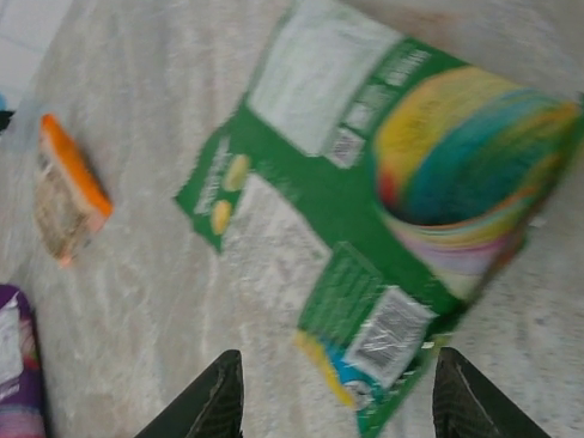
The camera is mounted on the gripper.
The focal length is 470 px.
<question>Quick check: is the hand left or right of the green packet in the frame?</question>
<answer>Left.</answer>
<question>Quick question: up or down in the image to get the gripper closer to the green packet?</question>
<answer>Up.</answer>
